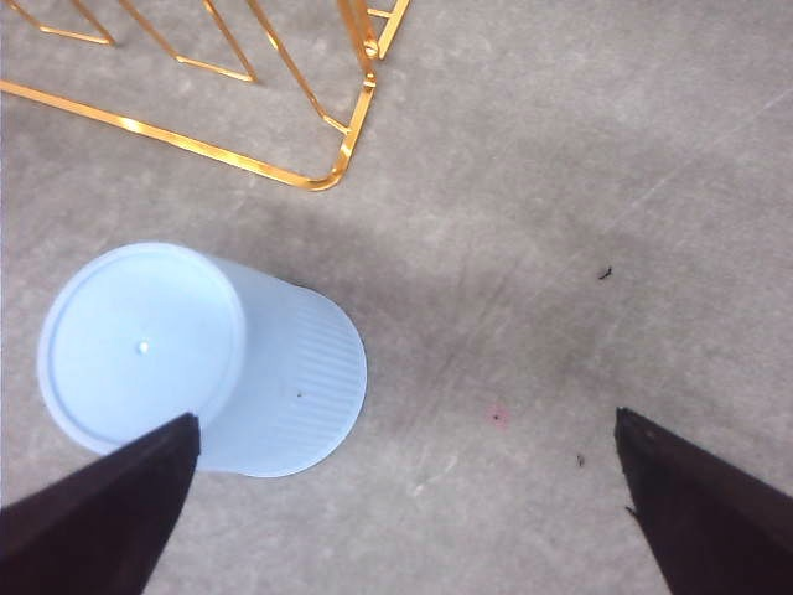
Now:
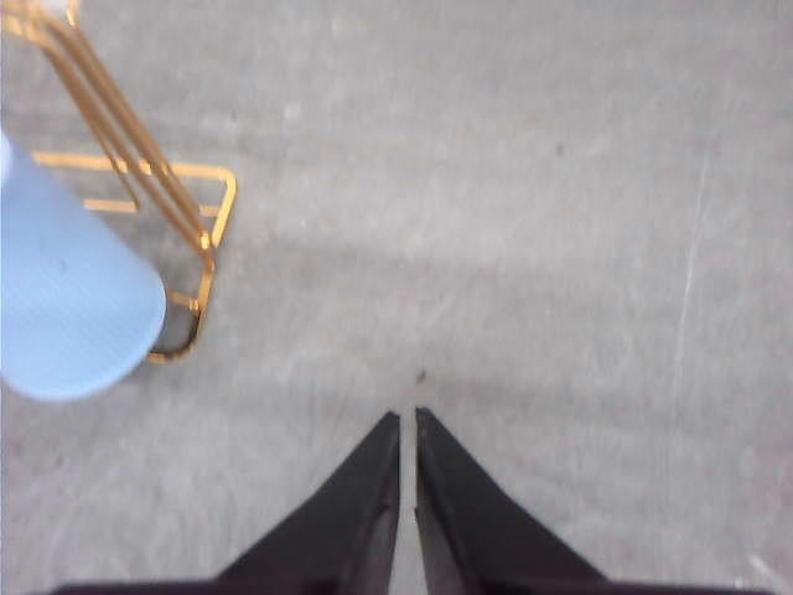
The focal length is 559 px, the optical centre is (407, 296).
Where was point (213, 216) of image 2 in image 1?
[384, 17]
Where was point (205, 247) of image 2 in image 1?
[370, 55]
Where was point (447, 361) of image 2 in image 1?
[642, 262]
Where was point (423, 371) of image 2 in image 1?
[607, 268]
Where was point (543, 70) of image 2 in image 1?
out of view
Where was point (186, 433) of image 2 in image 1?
[317, 277]
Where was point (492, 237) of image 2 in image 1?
[740, 110]
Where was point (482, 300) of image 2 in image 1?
[706, 193]
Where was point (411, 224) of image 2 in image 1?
[632, 72]
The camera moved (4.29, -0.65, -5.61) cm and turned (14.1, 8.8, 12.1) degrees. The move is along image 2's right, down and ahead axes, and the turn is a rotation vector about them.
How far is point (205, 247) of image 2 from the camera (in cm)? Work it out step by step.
In image 1: (370, 55)
Lens distortion: small
Corrected for the turn = (370, 55) rotated by (-14.1, -8.8, -12.1) degrees = (254, 221)
Disparity in x = 254 - 205 = 49 px
Pixels from centre = 254 - 407 = -153 px
Depth = (focal length × move right - pixels from centre × move ahead) / disparity = (559 × 4.29 - (-153) × (-5.61)) / 49 = (2398.11 - 858.33) / 49 = 1539.78 / 49 = 31.4 cm
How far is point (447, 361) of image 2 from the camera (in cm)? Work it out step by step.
In image 1: (642, 262)
Lens distortion: small
Corrected for the turn = (642, 262) rotated by (-14.1, -8.8, -12.1) degrees = (550, 360)
Disparity in x = 550 - 447 = 103 px
Pixels from centre = 550 - 407 = 143 px
Depth = (focal length × move right - pixels from centre × move ahead) / disparity = (559 × 4.29 - 143 × (-5.61)) / 103 = (2398.11 - (-802.23)) / 103 = 3200.34 / 103 = 31.1 cm
